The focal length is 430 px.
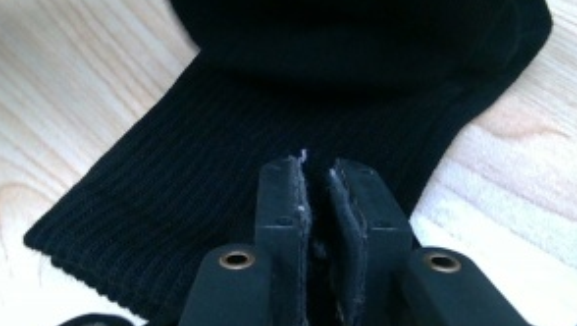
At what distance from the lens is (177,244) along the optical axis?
99 millimetres

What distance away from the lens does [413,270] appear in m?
0.07

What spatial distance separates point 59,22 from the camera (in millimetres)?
166

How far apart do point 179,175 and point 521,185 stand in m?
0.09

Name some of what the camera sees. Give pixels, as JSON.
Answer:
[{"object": "sock", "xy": [258, 160]}]

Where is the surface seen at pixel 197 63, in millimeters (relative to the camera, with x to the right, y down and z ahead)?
(-29, -32, 137)

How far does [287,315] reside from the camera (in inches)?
3.00

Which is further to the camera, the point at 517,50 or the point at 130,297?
the point at 517,50

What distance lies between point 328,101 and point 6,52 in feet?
0.41

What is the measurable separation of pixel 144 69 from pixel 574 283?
143mm

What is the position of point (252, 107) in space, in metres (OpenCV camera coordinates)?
(-0.011, -0.016, 0.127)

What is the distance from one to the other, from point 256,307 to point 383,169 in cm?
5.6

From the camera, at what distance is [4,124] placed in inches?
5.63

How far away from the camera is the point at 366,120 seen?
0.12m

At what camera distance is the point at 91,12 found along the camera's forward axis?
0.17m

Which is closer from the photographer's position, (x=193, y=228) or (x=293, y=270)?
(x=293, y=270)

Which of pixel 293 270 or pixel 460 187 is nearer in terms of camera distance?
pixel 293 270

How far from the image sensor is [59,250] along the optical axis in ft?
0.33
